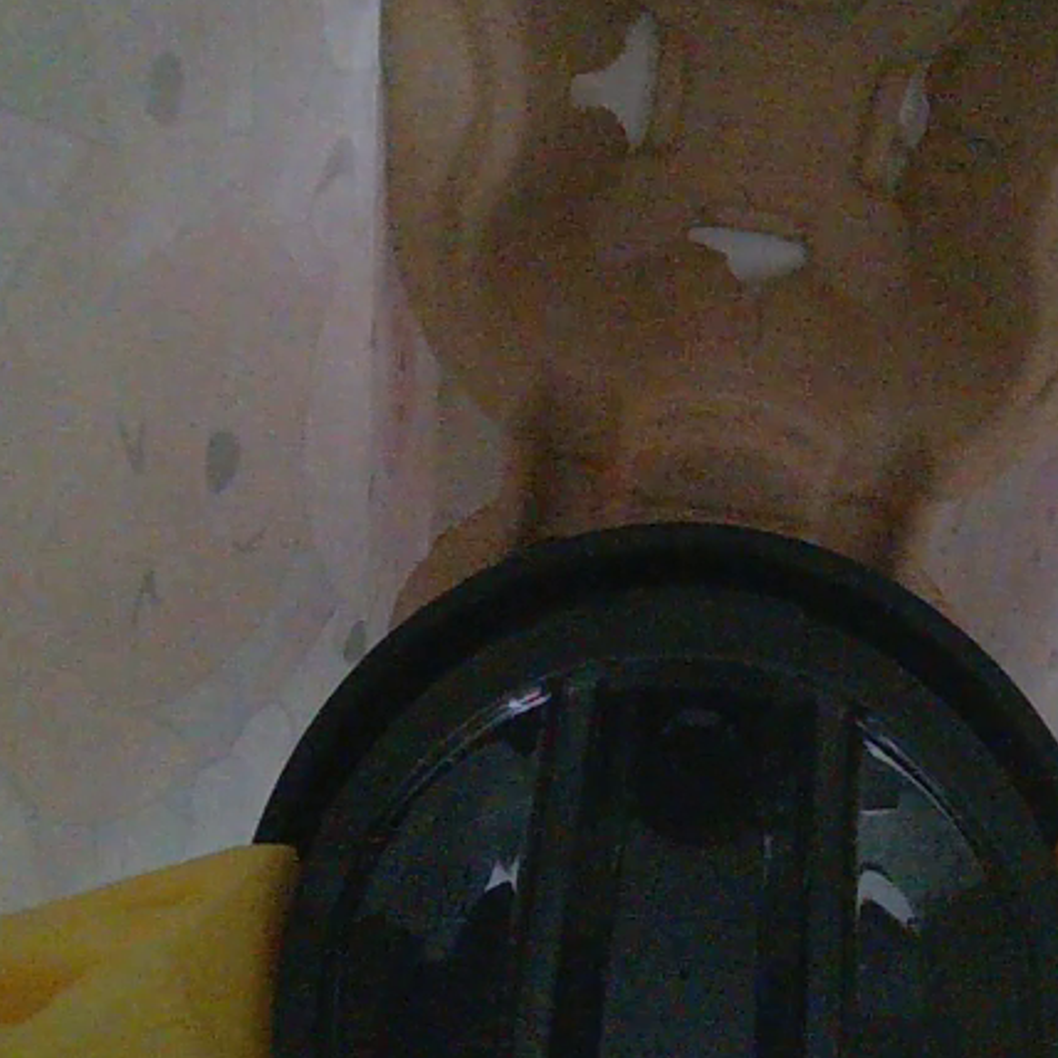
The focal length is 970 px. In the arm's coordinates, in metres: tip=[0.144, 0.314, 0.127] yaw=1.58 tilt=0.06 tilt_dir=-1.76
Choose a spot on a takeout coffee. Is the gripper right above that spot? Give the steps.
Takeout coffee: pixel (678, 915)
Going straight down, the gripper lands at: (679, 885)
Gap right in the image ≈ 0.000 m
Gap up in the image ≈ 0.002 m
Image right, in the arm's axes = (cos(yaw), sin(yaw)) = (cos(1.58), sin(1.58)) = (-0.009, 1.000)
Image up, in the arm's axes = (-sin(yaw), cos(yaw)) = (-1.000, -0.009)
Move = gap right × image right + gap up × image up = 0.000 × (-0.009, 1.000) + 0.002 × (-1.000, -0.009) = (-0.002, 0.000) m
Goal = tip + move = (0.144, 0.314) + (-0.002, 0.000) = (0.142, 0.314) m
Distance to move = √((-0.002)² + 0.000²) = 0.002 m
Lined up (within 0.02 m)? 0.002 < 0.02, so yes
